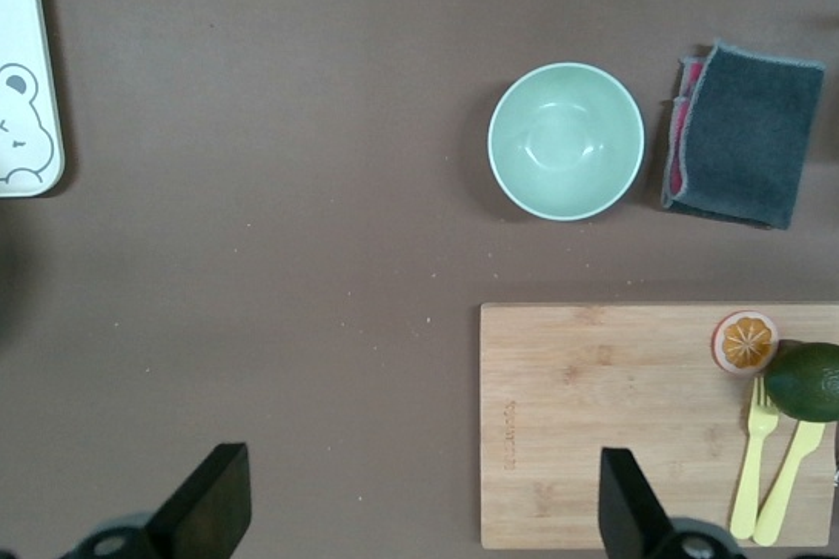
Query: What depth does the camera see the wooden cutting board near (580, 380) at in centimeters?
Result: 52.8
Query: Relative to the hand, does the wooden cutting board fall on the left or right?
Result: right
